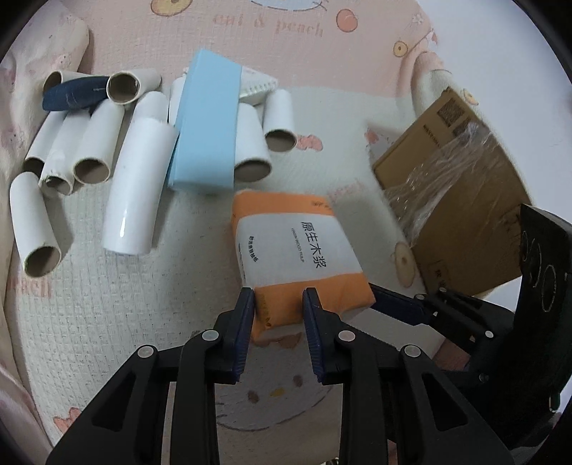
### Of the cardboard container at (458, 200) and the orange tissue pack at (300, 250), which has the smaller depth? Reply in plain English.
The orange tissue pack is in front.

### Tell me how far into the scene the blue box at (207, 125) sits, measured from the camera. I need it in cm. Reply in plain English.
It's 17.1 centimetres away.

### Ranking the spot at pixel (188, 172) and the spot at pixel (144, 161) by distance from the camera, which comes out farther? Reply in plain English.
It would be the spot at pixel (188, 172).

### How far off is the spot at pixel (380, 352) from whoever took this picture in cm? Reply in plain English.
Roughly 6.8 centimetres from the viewpoint.

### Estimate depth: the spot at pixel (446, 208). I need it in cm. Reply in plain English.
It's roughly 21.8 centimetres from the lens.

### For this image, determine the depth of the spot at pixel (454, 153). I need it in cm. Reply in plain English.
Maybe 19.3 centimetres.

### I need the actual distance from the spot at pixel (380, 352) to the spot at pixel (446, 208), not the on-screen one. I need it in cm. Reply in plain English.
Straight line: 24.2 centimetres.

